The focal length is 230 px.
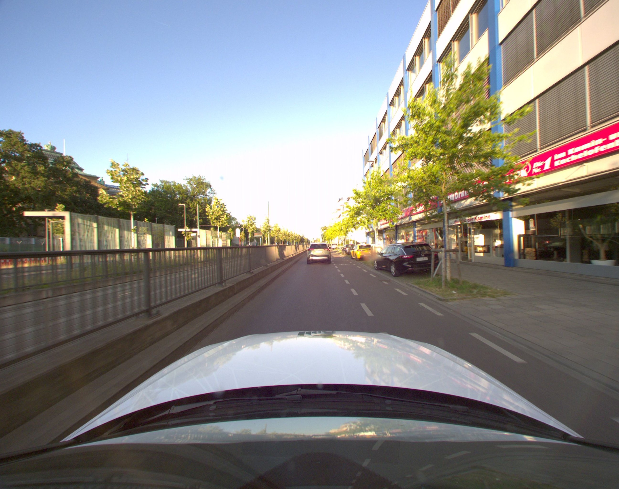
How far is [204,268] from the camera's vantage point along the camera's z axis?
16.9 feet

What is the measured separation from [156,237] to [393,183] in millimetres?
15113

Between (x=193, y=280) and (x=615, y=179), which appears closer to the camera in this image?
(x=193, y=280)

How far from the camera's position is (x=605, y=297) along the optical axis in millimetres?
5066

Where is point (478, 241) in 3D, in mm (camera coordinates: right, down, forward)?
(10437, -109, 14714)

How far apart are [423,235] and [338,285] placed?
538 inches

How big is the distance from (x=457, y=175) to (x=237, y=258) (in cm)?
731

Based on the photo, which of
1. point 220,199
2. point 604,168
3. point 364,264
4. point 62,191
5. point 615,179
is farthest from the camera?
point 62,191

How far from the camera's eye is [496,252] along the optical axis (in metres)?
12.0

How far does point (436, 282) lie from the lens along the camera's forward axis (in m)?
7.46

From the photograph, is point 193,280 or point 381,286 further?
point 381,286

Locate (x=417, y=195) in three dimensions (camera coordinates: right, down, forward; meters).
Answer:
(3.39, -1.54, 7.61)

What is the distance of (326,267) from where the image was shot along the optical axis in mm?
14873

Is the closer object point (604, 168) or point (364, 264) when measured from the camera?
point (604, 168)

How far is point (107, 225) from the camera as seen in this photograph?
11.7 m

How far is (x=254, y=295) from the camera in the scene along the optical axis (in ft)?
22.3

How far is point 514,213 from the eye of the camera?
1002 centimetres

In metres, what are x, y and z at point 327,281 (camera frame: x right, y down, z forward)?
(0.54, 1.54, 9.48)

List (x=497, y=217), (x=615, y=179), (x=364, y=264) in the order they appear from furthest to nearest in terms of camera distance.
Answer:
(x=364, y=264), (x=497, y=217), (x=615, y=179)

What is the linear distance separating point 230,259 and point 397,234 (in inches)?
877

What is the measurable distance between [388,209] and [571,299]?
36.6ft

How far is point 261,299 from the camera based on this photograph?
6485 mm

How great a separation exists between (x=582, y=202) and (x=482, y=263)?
530 centimetres
